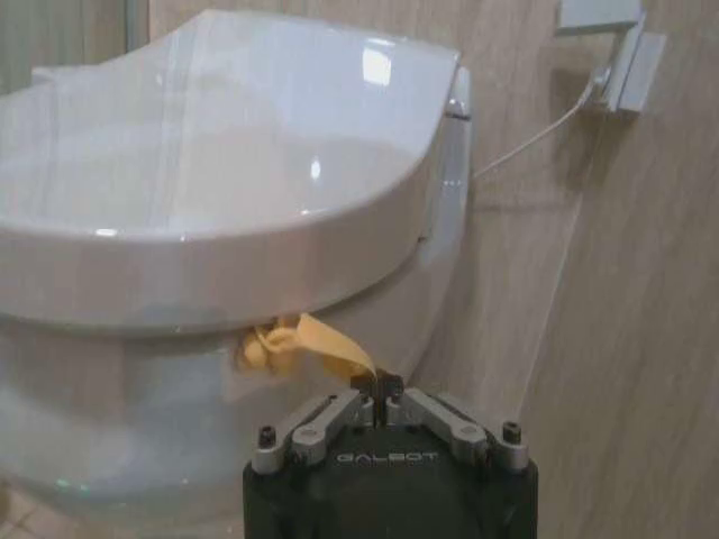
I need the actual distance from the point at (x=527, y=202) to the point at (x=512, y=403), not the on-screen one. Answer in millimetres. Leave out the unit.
293
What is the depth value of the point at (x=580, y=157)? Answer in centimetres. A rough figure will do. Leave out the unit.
61
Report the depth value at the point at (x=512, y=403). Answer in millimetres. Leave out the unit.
708
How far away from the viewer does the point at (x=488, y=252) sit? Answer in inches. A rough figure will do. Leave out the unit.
27
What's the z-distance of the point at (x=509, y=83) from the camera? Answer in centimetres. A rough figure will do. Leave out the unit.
64
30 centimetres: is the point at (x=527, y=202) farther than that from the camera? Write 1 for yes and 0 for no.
1
